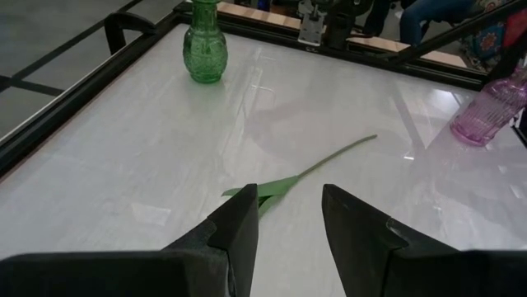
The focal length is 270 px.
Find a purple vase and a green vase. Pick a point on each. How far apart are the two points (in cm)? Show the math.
Purple vase: at (500, 100), depth ≈ 40.8 cm
Green vase: at (206, 54), depth ≈ 42.5 cm
Difference in the image plane ≈ 46.3 cm
Depth difference = 42.5 - 40.8 = 1.7 cm
Total distance = √(difference in the image plane² + depth difference²) = √(46.3² + 1.7²) = 46.3 cm
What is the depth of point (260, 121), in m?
0.42
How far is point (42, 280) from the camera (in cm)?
3.5
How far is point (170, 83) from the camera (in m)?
0.45
